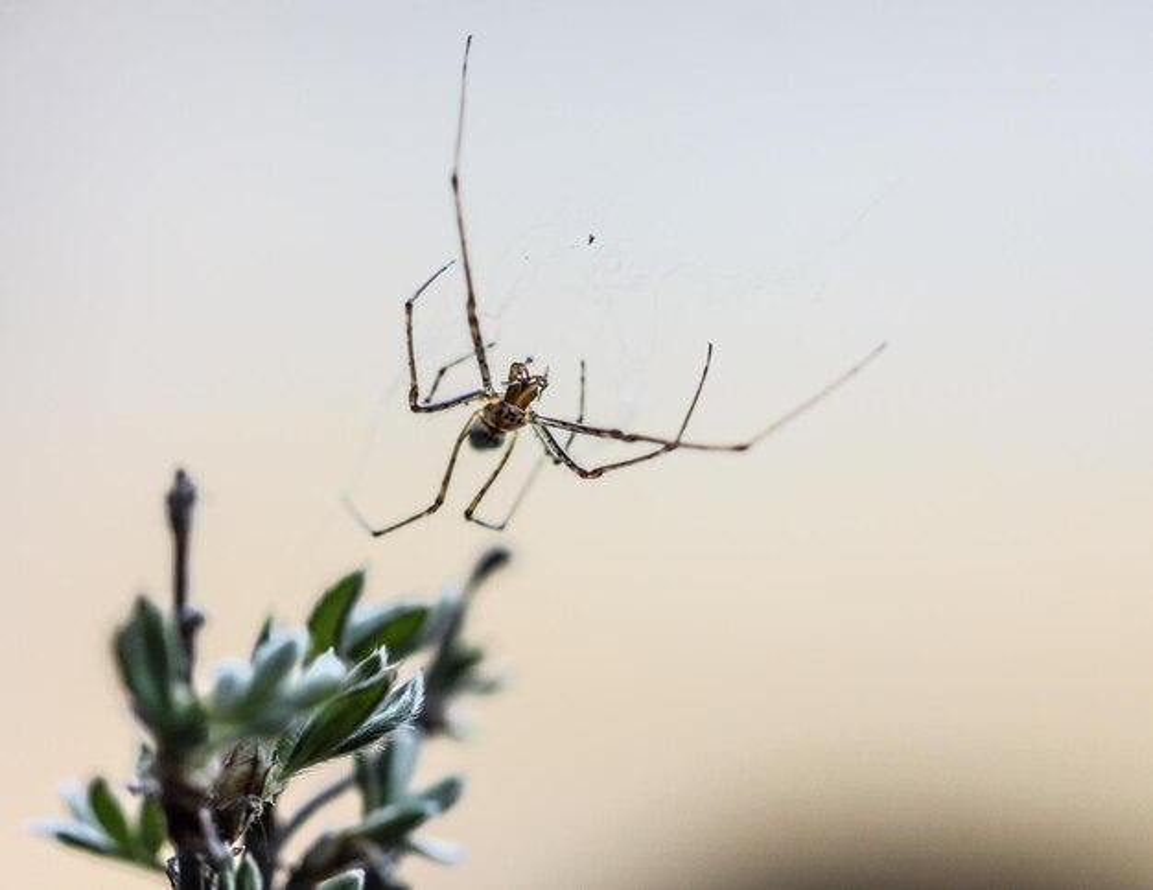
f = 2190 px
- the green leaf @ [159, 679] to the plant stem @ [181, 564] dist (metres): 0.008
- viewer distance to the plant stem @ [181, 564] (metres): 0.142
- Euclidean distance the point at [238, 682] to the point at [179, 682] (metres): 0.007
